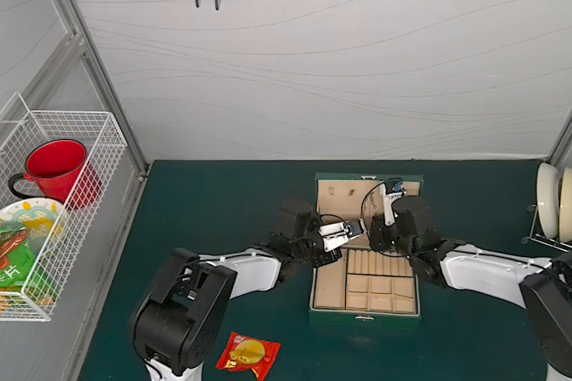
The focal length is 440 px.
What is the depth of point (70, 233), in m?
0.653
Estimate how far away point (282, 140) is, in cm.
119.8
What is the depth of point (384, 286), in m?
0.942
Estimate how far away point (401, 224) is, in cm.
76.9
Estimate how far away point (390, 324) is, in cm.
90.3
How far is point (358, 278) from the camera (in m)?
0.954
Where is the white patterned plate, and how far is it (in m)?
(41, 218), 0.684 m
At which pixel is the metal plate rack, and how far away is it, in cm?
(535, 236), 104.0 cm
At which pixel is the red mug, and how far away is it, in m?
(61, 166), 0.683 m
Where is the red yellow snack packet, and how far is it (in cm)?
(240, 352), 86.9 cm
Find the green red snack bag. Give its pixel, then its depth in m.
(3, 258), 0.554 m
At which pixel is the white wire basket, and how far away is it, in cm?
(6, 238), 56.5 cm
